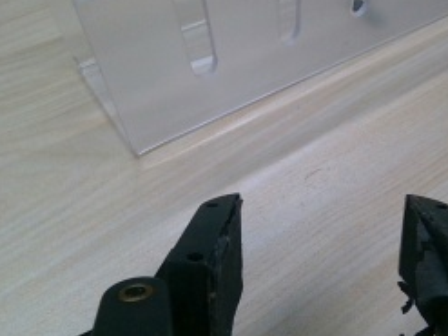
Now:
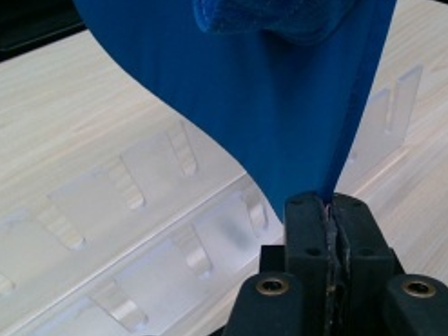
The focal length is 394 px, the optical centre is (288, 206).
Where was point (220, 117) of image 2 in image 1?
out of view
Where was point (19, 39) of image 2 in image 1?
out of view
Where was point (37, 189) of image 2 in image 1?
out of view
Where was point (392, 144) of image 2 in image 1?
out of view
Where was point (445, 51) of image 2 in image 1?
out of view
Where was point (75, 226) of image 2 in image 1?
out of view
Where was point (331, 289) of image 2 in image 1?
on the gripper
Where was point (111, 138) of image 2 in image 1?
out of view
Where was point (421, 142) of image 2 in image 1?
out of view
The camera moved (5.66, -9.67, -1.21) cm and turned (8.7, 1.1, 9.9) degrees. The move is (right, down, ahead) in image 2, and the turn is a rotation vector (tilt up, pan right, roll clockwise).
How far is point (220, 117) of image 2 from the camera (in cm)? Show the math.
In image 1: out of view, so can't triangulate
Depth ~ 16.8 cm
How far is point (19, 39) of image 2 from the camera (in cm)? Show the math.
In image 1: out of view, so can't triangulate
Depth ~ 87.5 cm
